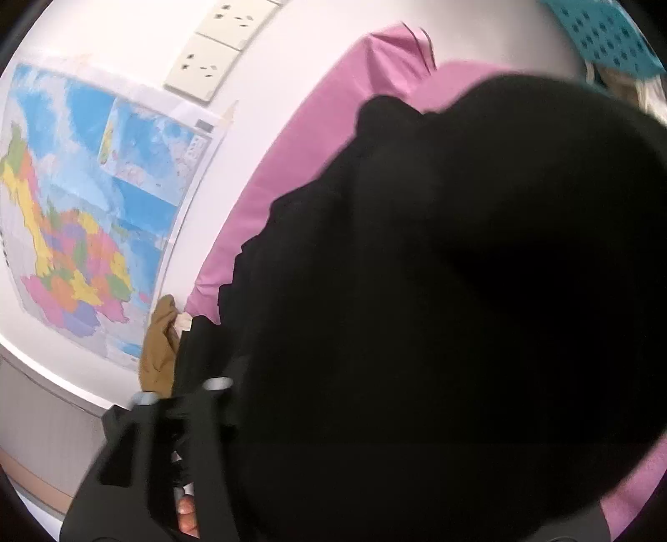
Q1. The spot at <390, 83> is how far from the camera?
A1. About 264mm from the camera.

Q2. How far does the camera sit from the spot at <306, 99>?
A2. Looks like 289mm.

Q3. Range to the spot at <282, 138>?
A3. About 317mm from the camera.

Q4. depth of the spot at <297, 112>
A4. It's roughly 298mm from the lens.

